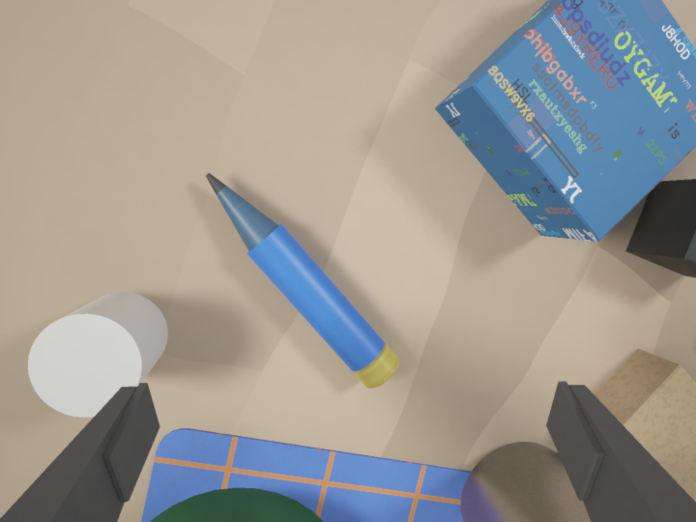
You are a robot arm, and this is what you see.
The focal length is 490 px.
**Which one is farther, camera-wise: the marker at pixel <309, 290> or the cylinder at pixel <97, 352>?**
the marker

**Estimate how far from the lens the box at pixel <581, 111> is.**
about 0.175 meters

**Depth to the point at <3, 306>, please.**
about 0.192 meters

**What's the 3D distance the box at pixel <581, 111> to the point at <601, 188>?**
about 0.029 meters

